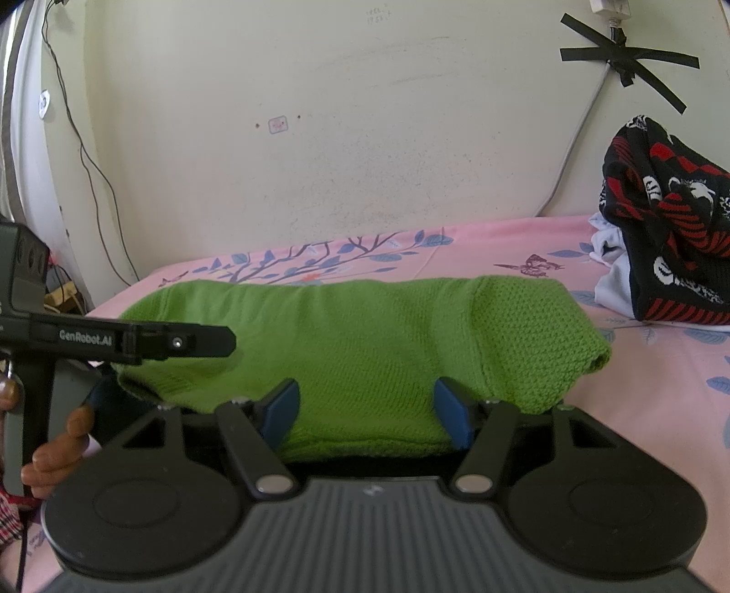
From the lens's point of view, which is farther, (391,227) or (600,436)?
(391,227)

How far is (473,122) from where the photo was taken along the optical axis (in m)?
0.393

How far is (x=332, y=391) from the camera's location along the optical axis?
15.4cm

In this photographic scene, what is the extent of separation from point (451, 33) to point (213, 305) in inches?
17.08

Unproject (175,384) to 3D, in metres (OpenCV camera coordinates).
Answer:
(-0.112, 0.046, 0.165)

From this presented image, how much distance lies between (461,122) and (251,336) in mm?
379

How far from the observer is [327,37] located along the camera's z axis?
381 millimetres

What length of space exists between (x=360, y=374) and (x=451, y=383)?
5.0cm

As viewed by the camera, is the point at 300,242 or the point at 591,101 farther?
the point at 300,242

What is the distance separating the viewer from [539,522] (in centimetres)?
4.3

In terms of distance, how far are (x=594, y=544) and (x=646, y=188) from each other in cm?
26.2

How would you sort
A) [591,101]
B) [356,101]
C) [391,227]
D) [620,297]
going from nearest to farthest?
[620,297], [591,101], [356,101], [391,227]

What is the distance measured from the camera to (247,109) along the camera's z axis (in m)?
0.469

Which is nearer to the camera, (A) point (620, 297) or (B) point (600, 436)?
(B) point (600, 436)

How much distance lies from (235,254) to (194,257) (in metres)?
0.124

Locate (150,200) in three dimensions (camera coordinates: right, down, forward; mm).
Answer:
(-503, -231, 623)

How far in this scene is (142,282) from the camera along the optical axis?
2.054 feet

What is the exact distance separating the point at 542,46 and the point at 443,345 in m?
0.428

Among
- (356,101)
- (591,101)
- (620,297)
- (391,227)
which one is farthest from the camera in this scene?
(391,227)

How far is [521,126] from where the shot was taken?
1.224 ft

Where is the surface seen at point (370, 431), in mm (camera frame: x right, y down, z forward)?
(-1, 52, 132)

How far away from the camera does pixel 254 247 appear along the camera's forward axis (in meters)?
0.596

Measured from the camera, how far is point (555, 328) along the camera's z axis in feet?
0.418
